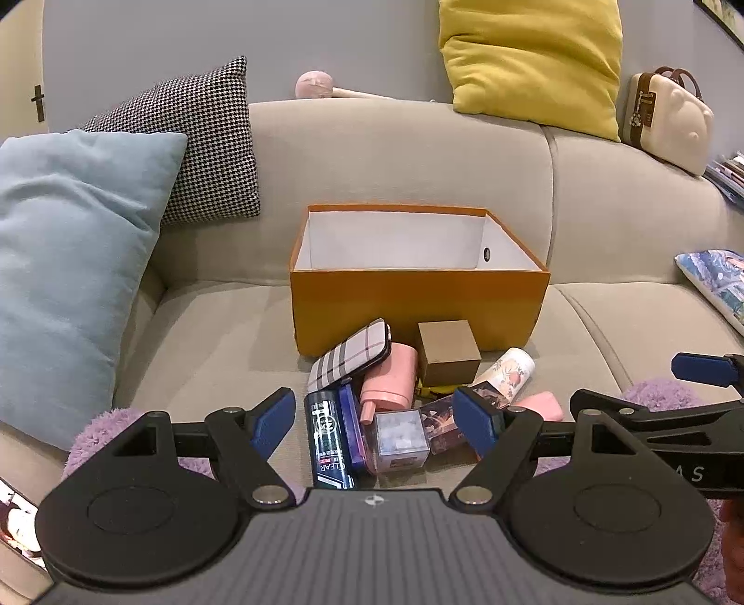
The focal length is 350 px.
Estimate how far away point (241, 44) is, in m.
0.517
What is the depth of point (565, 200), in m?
0.549
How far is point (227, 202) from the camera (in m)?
0.469
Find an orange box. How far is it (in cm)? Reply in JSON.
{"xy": [479, 276], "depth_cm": 35.5}
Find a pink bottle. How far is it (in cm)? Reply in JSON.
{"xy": [388, 383], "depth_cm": 33.3}
